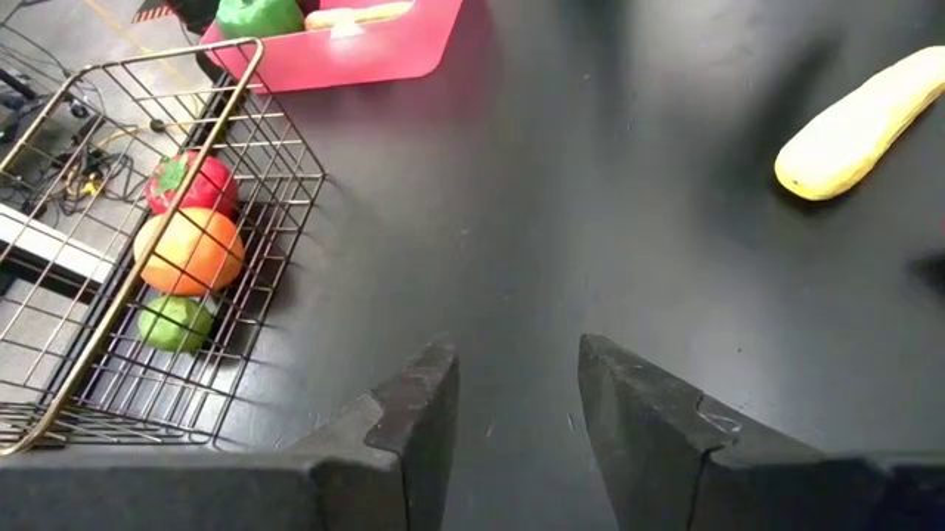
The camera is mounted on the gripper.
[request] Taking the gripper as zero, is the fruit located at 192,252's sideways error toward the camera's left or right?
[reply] Left
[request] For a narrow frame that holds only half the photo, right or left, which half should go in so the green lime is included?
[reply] Left
